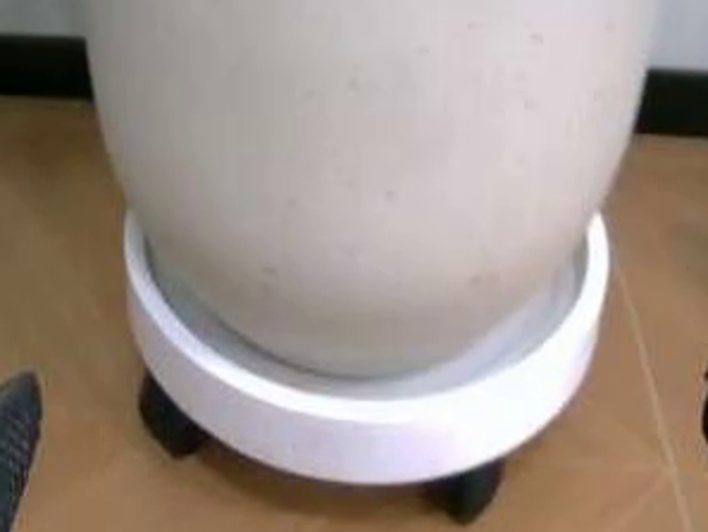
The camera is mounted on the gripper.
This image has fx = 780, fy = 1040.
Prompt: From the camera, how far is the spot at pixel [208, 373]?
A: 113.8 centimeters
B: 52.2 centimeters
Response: B: 52.2 centimeters

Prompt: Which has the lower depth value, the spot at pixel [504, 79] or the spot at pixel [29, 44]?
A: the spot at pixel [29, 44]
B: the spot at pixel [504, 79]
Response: B: the spot at pixel [504, 79]

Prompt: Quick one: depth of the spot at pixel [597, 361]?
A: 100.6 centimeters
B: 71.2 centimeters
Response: B: 71.2 centimeters

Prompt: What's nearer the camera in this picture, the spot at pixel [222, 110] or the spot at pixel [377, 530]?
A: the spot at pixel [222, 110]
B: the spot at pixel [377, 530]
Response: A: the spot at pixel [222, 110]

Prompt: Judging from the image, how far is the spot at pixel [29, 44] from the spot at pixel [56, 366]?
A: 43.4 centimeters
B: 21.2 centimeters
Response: A: 43.4 centimeters

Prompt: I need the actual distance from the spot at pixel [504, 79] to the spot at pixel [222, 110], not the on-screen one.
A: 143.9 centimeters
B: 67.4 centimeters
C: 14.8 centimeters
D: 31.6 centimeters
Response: C: 14.8 centimeters

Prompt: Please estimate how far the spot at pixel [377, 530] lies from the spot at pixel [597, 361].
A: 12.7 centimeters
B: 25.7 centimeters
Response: B: 25.7 centimeters

